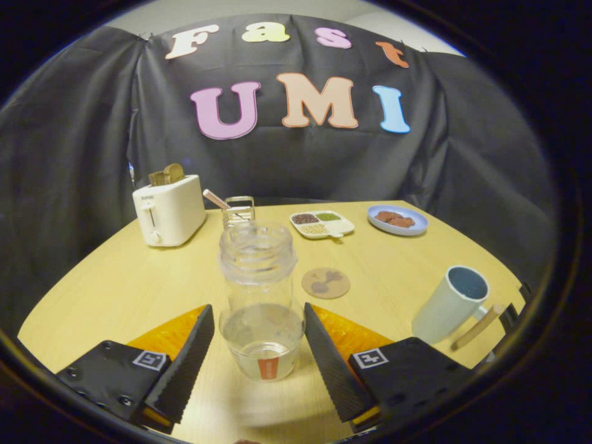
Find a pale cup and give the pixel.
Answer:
[451,302]

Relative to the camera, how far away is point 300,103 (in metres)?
0.682

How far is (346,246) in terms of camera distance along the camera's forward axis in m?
0.424

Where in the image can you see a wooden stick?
(477, 328)

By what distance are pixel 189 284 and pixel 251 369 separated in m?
0.226

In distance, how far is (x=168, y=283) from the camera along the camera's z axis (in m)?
0.280

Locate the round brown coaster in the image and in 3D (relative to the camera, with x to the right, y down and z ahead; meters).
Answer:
[325, 283], at (0.051, 0.112, 0.310)

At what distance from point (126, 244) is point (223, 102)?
684 mm

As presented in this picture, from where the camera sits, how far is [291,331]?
11.2 centimetres

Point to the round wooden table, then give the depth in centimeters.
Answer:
(111, 290), 22.7 centimeters

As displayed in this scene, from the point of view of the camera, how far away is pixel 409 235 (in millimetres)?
479

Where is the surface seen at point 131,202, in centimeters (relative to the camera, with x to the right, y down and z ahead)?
(-67.4, -10.4, 63.5)

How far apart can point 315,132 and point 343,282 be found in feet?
2.214

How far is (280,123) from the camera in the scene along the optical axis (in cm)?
70.1

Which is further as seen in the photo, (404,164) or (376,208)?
(404,164)

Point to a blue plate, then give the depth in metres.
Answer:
(397, 220), 0.541 metres

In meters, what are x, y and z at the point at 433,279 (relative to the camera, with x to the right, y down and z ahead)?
(0.282, 0.124, 0.319)

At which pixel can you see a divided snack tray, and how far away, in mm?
[321, 224], 507 mm

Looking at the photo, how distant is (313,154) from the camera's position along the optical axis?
770 millimetres

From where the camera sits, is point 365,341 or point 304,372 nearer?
point 365,341

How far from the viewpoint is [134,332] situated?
0.165 metres

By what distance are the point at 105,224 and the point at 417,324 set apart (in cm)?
100.7

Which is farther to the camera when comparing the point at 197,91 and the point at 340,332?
the point at 197,91
